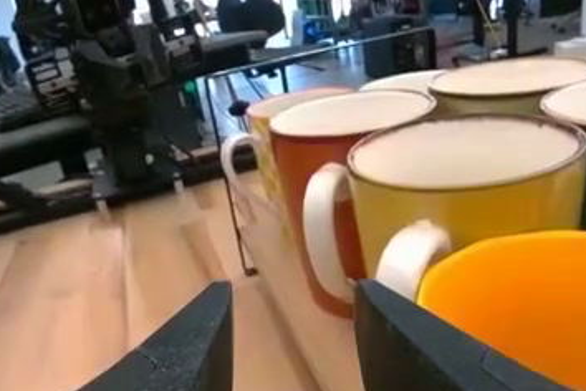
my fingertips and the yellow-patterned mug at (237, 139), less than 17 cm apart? No.
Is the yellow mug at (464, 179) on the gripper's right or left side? Right.
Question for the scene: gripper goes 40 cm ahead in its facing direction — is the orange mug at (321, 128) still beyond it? No.
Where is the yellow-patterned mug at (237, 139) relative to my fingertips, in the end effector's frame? Left by 2.0 cm, then down by 3.8 cm, then forward by 30.5 cm.
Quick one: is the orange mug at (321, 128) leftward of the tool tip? No.
